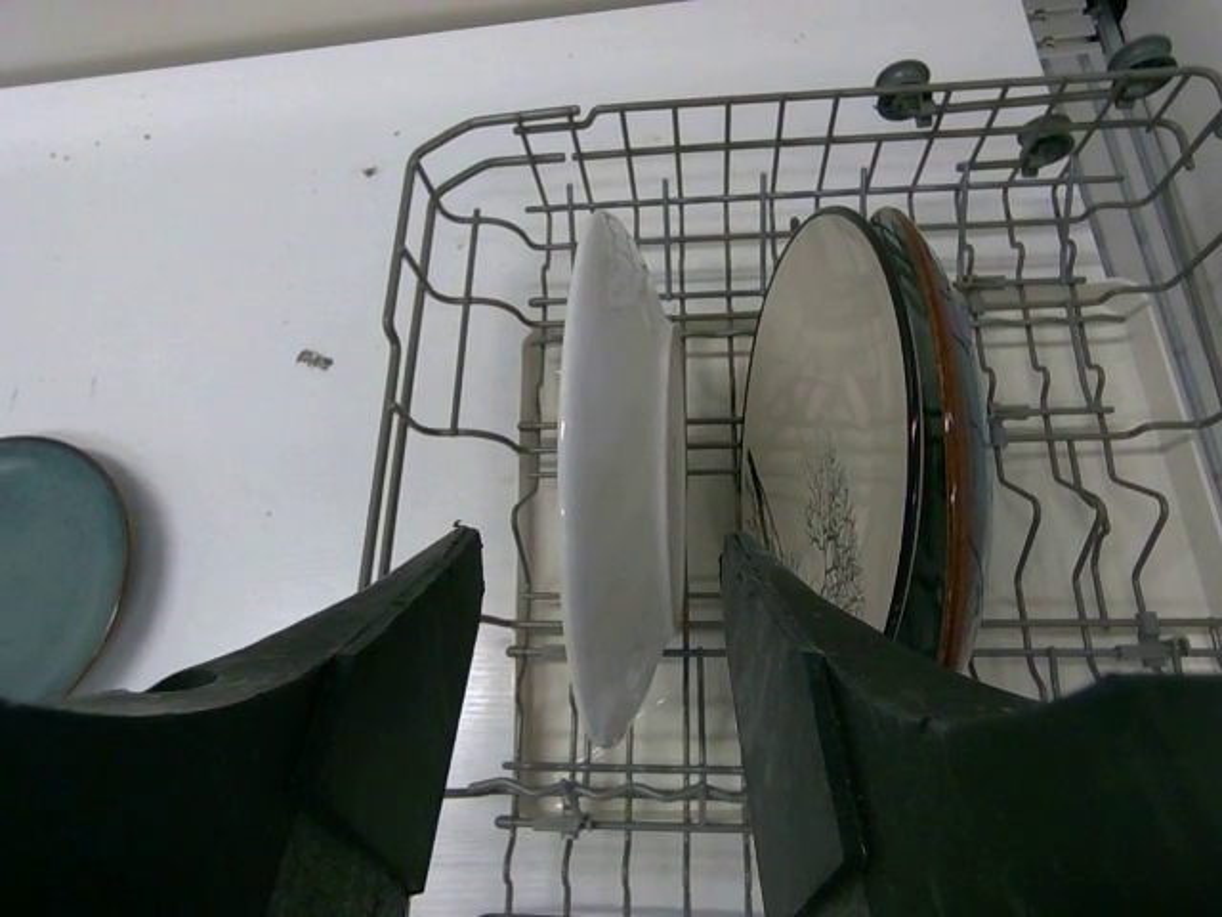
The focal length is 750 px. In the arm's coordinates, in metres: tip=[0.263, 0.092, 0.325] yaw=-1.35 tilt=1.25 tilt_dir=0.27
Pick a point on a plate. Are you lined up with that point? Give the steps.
Plate: pixel (621, 469)
Going straight down, the gripper lands at: (663, 636)
Gap right in the picture ≈ -0.008 m
Gap up in the picture ≈ 0.044 m
Picture right, in the arm's axes = (cos(yaw), sin(yaw)) = (cos(-1.35), sin(-1.35)) = (0.219, -0.976)
Picture up, in the arm's axes = (-sin(yaw), cos(yaw)) = (0.976, 0.219)
Move = gap right × picture right + gap up × picture up = -0.008 × (0.219, -0.976) + 0.044 × (0.976, 0.219) = (0.041, 0.017) m
Goal = tip + move = (0.263, 0.092) + (0.041, 0.017) = (0.304, 0.109) m
Length of the move = √(0.041² + 0.017²) = 0.044 m
Lined up (within 0.02 m)? 0.044 ≥ 0.02, so no
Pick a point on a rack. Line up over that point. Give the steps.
Rack: pixel (1100, 371)
Going straight down, the gripper lands at: (663, 636)
Gap right in the picture ≈ 0.236 m
Gap up in the picture ≈ 0.160 m
Picture right, in the arm's axes = (cos(yaw), sin(yaw)) = (cos(-1.35), sin(-1.35)) = (0.219, -0.976)
Picture up, in the arm's axes = (-sin(yaw), cos(yaw)) = (0.976, 0.219)
Move = gap right × picture right + gap up × picture up = 0.236 × (0.219, -0.976) + 0.160 × (0.976, 0.219) = (0.208, -0.195) m
Goal = tip + move = (0.263, 0.092) + (0.208, -0.195) = (0.471, -0.103) m
Length of the move = √(0.208² + (-0.195)²) = 0.285 m
Lined up before moving (within 0.02 m)? 0.285 ≥ 0.02, so no
